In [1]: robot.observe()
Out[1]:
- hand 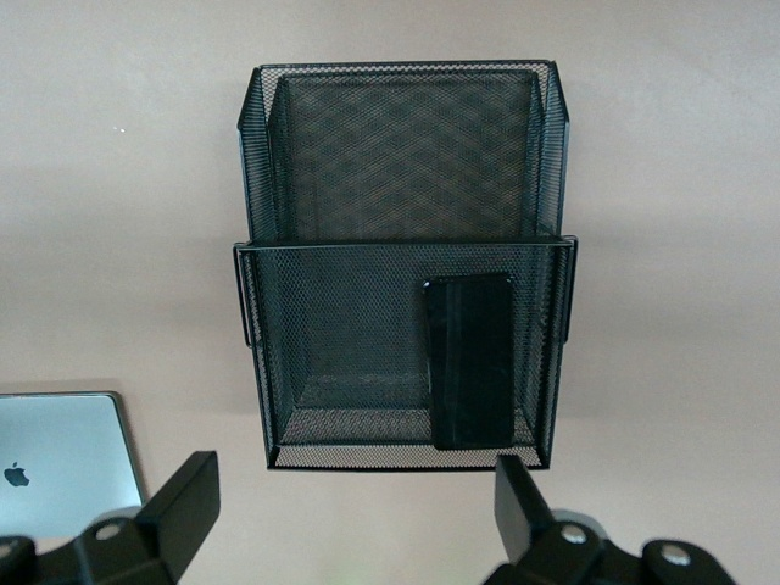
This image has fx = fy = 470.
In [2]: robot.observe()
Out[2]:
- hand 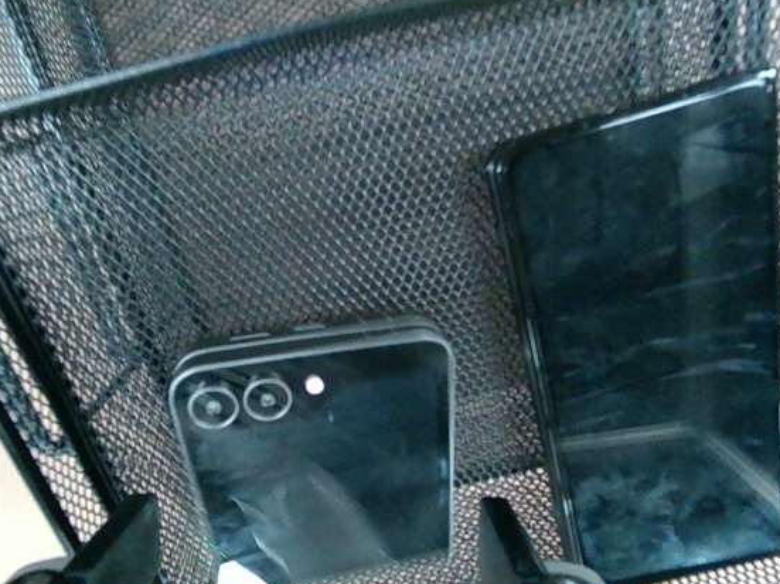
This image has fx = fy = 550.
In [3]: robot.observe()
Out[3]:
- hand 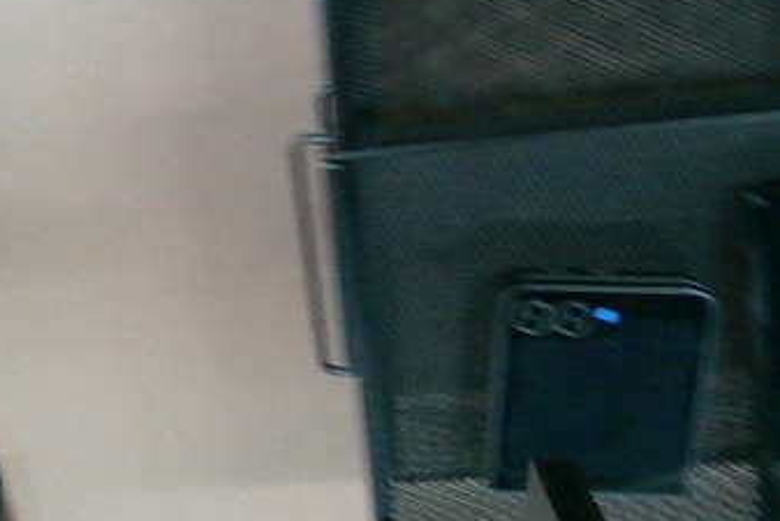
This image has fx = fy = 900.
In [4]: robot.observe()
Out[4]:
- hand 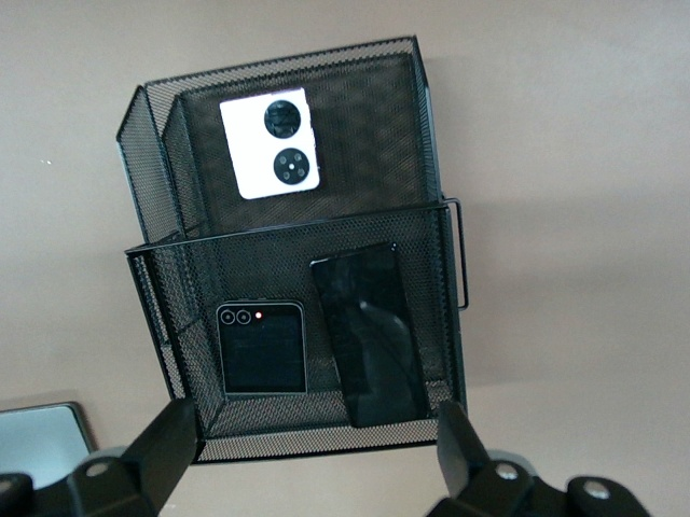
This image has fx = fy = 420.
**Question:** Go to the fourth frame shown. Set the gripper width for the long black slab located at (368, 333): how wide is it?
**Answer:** It's about 2.6 inches across.

